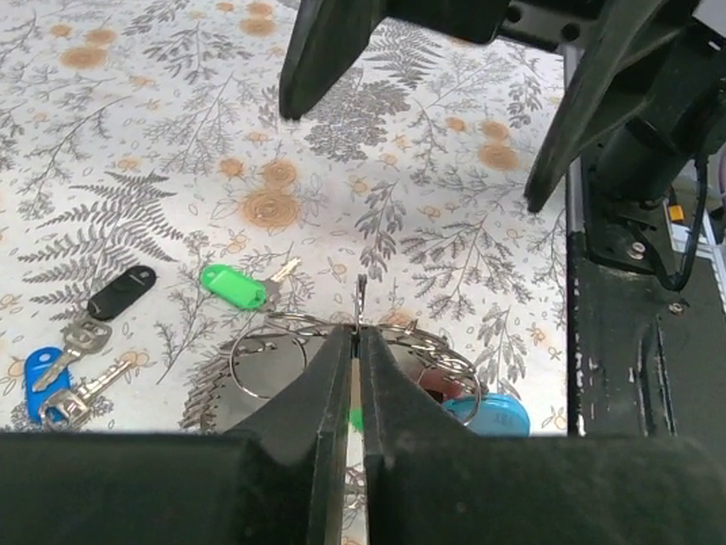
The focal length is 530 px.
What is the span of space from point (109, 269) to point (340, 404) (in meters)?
0.308

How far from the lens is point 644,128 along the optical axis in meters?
0.408

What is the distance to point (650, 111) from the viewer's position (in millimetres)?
378

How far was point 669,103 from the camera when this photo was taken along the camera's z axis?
14.34 inches

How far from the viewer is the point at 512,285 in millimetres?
390

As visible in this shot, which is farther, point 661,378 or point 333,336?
point 661,378

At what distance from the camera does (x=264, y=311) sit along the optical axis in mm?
347

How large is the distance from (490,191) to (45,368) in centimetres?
35.1

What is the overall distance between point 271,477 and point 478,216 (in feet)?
1.330

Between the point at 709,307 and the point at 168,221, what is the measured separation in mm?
410

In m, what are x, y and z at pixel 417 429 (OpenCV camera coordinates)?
(0.008, 0.024, 0.080)

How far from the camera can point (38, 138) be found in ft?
1.374

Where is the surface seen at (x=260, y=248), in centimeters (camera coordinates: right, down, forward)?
(-7.3, -1.7, 37.9)

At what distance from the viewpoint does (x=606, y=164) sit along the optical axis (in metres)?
0.446

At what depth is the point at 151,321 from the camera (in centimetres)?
33.0

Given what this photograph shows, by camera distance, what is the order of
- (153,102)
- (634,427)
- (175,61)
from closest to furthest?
1. (634,427)
2. (153,102)
3. (175,61)

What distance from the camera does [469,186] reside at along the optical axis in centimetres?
45.3

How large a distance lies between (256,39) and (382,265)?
12.61 inches

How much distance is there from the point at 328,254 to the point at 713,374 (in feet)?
0.918

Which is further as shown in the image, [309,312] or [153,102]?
[153,102]

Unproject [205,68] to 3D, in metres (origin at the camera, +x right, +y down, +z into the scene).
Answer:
(-0.153, -0.198, 0.509)

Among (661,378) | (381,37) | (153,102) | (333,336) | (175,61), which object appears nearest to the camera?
(333,336)

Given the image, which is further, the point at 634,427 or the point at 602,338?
the point at 602,338
